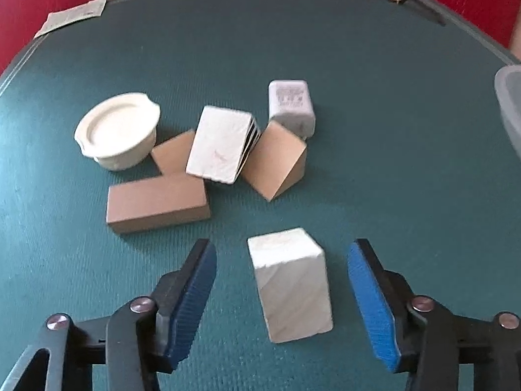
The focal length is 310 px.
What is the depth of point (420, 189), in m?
0.182
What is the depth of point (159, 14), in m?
0.385
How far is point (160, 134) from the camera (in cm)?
21.2
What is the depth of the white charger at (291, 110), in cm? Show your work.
Real span ~ 2.9 cm
Edge pixels: (268, 110), (313, 110)
Span in the image = 313 - 268 = 45 px
Distance = focal length * real span / span in the image = 310 * 2.9 / 45 = 20.0 cm
